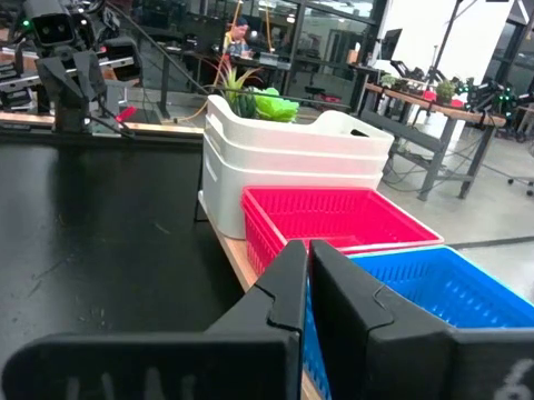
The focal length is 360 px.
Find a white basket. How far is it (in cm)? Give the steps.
Position in the image: (338, 135)
Endpoints: (206, 121), (390, 145)
Size in pixels = √((390 - 206)² + (145 - 121)²) = 186 px
Real size ≈ 20.2 cm
Depth = focal length · real size / size in pixels = 360 · 20.2 / 186 = 39.1 cm
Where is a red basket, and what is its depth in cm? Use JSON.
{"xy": [350, 217], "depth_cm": 42.4}
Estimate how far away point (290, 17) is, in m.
3.884
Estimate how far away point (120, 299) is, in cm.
32.8
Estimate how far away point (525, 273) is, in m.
2.367
